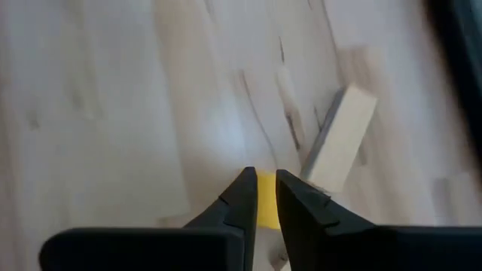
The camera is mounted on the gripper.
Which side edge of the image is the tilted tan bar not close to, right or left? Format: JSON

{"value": "left"}

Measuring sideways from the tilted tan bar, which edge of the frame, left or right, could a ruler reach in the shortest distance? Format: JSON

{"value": "right"}

